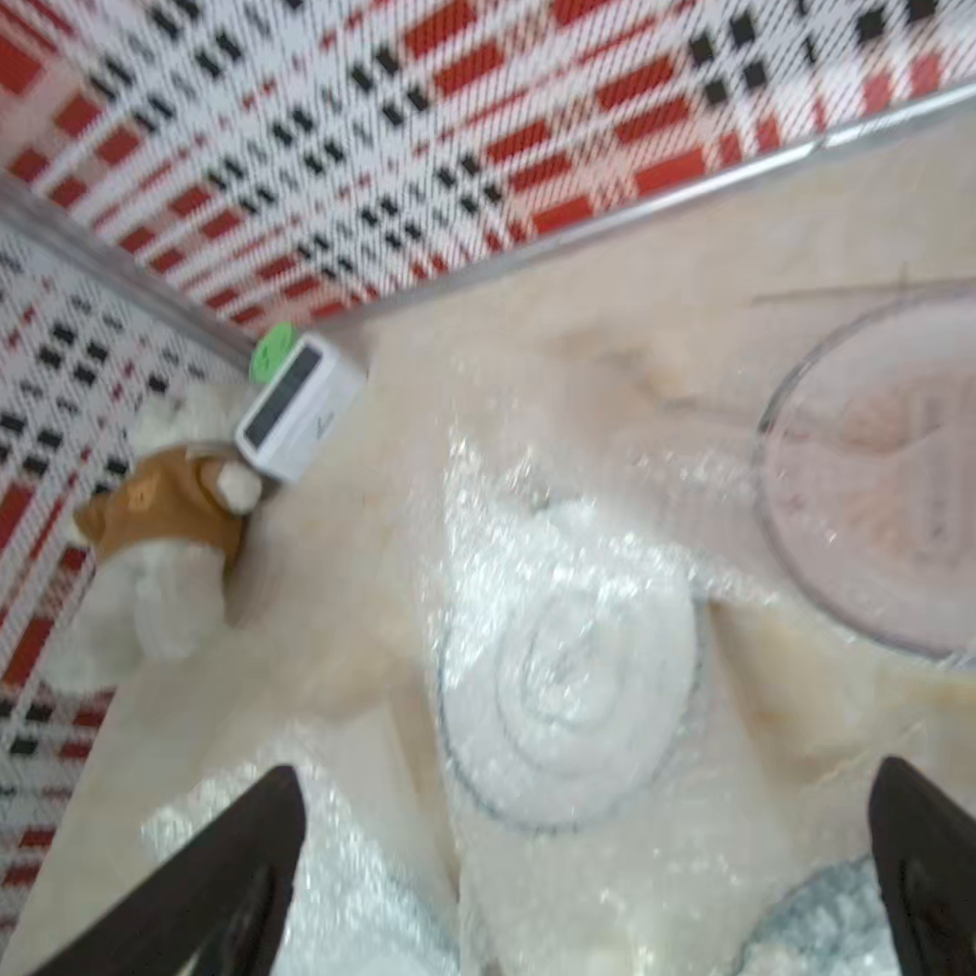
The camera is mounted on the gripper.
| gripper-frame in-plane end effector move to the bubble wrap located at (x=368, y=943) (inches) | left 5, down 12 |
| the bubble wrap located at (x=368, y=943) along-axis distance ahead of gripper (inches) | 5 |
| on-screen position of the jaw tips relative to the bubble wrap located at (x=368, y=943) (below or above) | above |
